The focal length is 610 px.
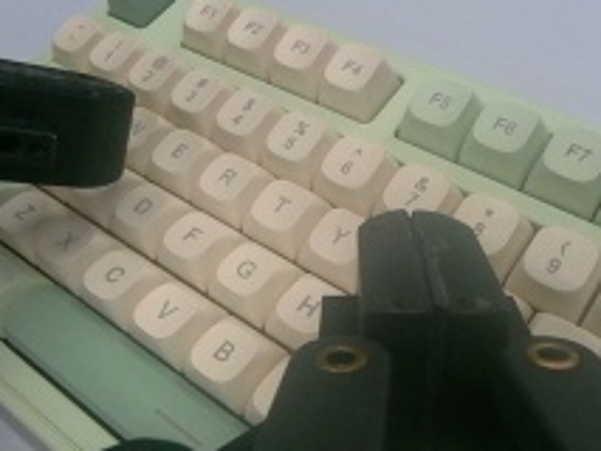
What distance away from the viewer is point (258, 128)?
0.171m

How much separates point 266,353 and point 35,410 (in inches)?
2.26

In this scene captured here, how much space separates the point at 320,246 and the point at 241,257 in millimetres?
19

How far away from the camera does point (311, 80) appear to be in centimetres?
17.9

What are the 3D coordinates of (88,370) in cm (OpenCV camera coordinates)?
(-4.8, 3.4, 14.4)

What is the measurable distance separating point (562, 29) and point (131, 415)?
0.198 m

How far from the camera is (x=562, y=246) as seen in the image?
0.422ft

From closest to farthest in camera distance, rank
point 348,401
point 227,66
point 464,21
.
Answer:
1. point 348,401
2. point 227,66
3. point 464,21

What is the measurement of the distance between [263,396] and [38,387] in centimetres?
5.8

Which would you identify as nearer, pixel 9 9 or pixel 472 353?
pixel 472 353

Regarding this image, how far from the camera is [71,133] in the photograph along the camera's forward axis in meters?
0.144

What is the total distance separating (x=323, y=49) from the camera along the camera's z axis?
17.8 cm

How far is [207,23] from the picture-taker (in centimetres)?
19.9

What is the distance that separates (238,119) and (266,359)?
0.071 m

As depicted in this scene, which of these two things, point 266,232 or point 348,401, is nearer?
point 348,401

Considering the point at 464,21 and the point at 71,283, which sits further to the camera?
the point at 464,21

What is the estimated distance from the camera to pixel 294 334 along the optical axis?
13.6cm

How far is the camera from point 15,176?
14.4cm

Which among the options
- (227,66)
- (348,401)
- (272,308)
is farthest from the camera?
(227,66)

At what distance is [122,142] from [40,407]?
0.213 feet

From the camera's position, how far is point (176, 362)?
14.1cm

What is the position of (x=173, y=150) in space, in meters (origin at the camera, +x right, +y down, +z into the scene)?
(-0.034, -0.020, 0.176)

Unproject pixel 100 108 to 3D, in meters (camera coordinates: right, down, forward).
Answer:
(-0.044, -0.026, 0.144)
